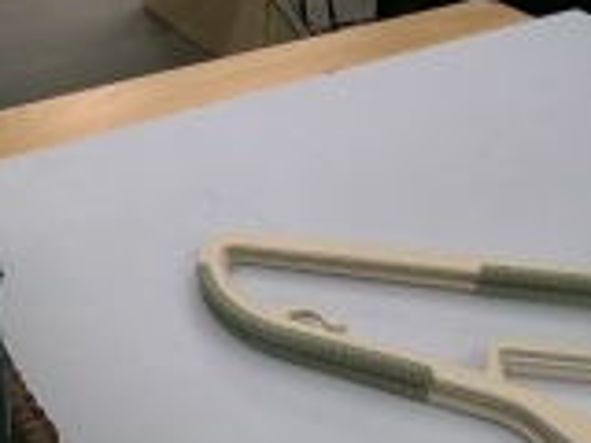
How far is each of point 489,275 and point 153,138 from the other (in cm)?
22.3

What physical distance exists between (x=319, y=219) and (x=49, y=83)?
5.084ft

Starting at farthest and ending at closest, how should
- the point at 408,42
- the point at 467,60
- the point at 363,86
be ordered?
the point at 408,42, the point at 467,60, the point at 363,86

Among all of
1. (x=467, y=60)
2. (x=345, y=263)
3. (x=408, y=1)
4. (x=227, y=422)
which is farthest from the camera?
(x=408, y=1)

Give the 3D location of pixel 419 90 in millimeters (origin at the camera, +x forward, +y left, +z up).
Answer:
(577, -88, 93)

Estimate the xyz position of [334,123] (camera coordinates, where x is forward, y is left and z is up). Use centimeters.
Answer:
(52.7, -2.5, 6.4)

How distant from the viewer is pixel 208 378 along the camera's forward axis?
33.6 cm

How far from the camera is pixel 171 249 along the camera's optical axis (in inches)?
15.99

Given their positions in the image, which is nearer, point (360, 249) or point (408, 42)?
point (360, 249)

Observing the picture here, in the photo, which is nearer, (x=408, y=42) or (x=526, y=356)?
(x=526, y=356)

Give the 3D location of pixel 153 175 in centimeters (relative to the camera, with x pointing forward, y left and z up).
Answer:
(46.0, 8.2, 2.6)

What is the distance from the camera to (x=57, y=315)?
0.359 metres

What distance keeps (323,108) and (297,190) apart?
0.103 metres

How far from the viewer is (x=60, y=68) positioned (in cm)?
191.3

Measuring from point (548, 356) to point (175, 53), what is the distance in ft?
5.848

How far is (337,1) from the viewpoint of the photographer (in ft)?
6.748

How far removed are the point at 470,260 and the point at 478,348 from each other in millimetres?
51

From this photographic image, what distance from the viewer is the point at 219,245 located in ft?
1.299

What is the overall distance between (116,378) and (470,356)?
6.13 inches

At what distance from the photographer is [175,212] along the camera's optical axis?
43.2 centimetres

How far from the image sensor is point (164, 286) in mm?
382

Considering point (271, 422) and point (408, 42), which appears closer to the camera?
point (271, 422)

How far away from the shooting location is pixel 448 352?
35.9 centimetres
